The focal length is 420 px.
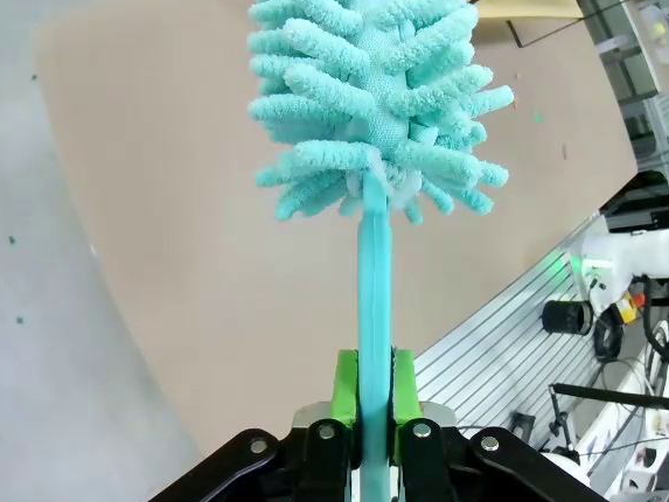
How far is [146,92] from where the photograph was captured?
0.43 meters

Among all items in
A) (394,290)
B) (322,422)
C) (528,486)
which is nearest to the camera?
(528,486)

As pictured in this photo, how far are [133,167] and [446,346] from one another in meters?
0.62

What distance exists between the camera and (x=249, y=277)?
18.67 inches

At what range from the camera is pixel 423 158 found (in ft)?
0.33

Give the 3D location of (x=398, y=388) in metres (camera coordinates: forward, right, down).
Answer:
(0.119, 0.019, 0.040)

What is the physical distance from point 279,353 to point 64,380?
811 mm

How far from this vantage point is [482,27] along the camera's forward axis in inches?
26.72

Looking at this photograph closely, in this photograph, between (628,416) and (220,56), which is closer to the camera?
(220,56)

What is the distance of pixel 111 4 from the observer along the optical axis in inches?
15.95

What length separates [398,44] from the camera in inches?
3.95

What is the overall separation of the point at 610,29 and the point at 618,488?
3.27 metres

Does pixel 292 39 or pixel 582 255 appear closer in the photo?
pixel 292 39

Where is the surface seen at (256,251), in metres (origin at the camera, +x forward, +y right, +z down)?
(0.479, -0.089, 0.001)

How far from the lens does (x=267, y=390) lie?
18.69 inches

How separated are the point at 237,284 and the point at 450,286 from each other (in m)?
0.31

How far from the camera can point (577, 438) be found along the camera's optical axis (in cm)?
83.9

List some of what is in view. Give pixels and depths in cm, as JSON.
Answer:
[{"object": "turquoise duster", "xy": [373, 113], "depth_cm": 10.0}]
